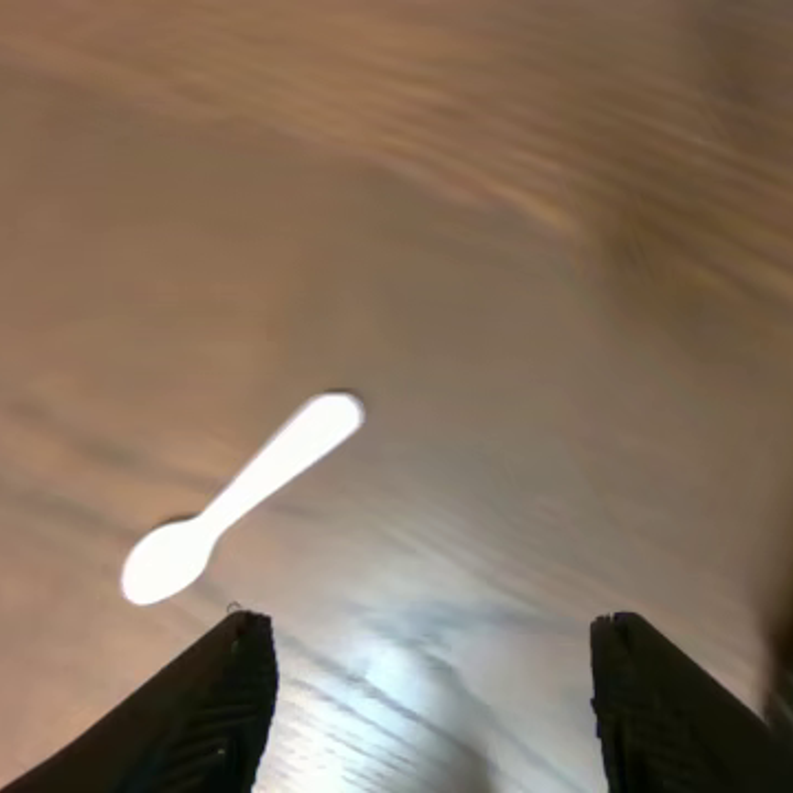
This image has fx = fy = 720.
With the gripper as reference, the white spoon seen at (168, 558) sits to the left.
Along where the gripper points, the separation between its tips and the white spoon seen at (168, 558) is 241 mm.
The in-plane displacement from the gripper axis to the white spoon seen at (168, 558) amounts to 139 mm left and 179 mm down.
